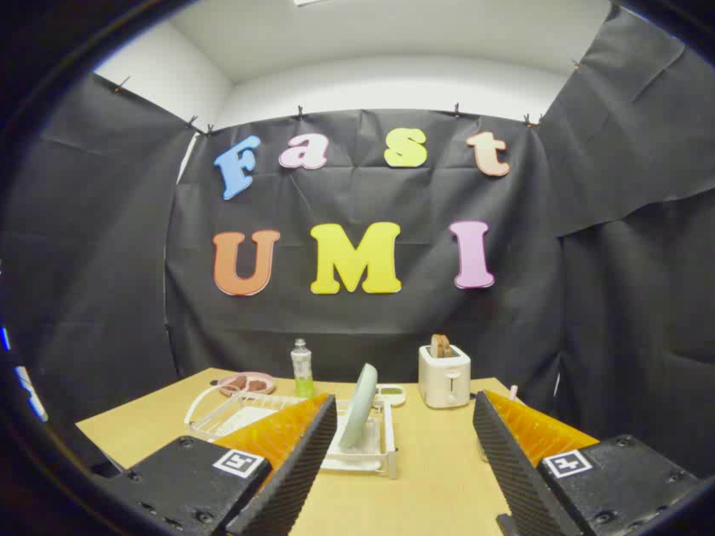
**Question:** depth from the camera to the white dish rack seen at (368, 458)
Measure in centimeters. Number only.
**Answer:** 34.8

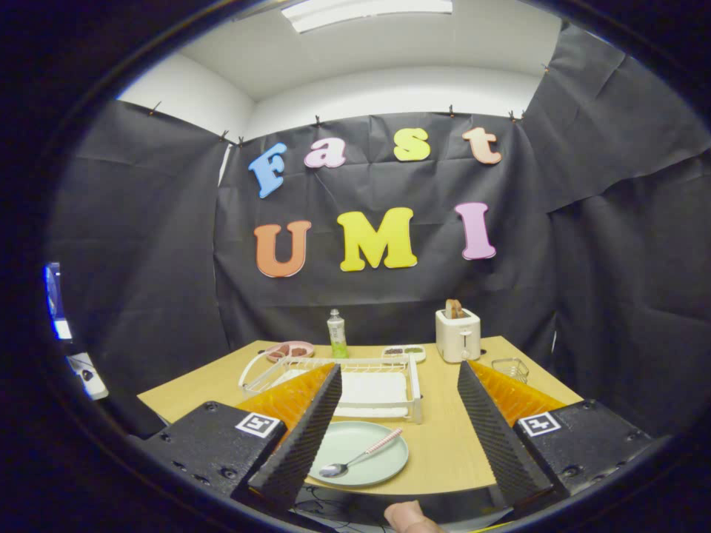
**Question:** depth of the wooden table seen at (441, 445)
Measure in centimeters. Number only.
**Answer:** 28.1

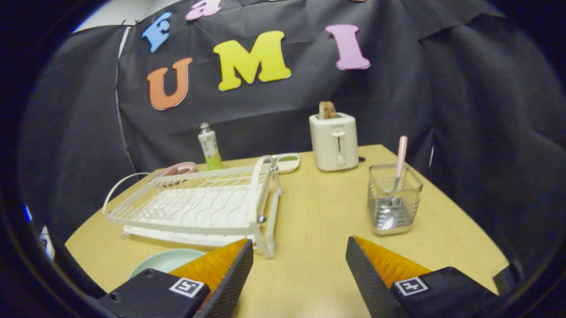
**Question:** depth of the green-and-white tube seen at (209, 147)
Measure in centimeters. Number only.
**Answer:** 63.5

